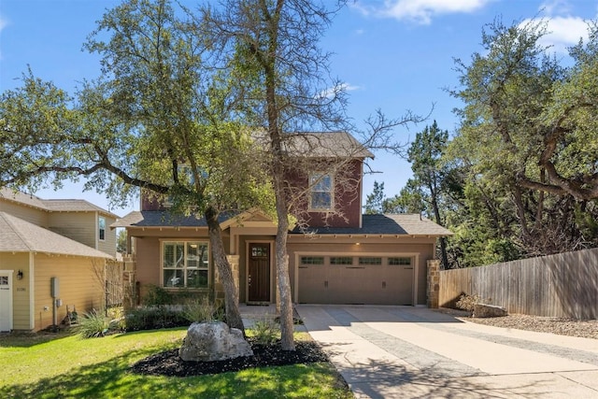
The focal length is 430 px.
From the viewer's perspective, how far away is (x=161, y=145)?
29.4 ft

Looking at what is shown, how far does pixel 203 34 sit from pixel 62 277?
13764mm

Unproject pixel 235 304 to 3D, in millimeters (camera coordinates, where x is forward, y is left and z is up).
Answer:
(9055, 1334, -2213)

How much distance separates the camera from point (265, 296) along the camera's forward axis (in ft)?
50.6

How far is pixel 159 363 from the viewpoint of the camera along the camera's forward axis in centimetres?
707

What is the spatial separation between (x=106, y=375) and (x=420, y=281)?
37.7ft

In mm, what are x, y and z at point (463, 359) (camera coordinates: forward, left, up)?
(6855, -2641, -2558)

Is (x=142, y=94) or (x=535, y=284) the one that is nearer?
(x=142, y=94)

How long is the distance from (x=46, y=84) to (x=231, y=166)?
4192 millimetres

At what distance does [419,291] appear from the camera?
15.5m

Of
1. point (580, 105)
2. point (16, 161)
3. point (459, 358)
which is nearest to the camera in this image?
point (459, 358)

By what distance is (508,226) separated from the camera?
22.4 m

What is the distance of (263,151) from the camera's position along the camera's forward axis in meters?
7.84

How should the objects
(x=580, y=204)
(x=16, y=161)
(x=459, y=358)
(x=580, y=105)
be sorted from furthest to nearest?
(x=580, y=204)
(x=580, y=105)
(x=16, y=161)
(x=459, y=358)

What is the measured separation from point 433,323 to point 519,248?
10320mm

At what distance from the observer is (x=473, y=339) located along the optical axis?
8.73 m

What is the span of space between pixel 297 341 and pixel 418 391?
3604mm

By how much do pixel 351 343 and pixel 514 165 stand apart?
29.3 ft

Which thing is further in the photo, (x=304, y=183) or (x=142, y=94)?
(x=304, y=183)

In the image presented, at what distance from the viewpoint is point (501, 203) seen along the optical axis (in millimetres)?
21891

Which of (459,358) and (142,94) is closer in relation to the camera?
(459,358)

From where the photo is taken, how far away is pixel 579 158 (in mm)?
15555

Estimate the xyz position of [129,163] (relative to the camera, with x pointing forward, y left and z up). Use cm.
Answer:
(956, 379, 79)
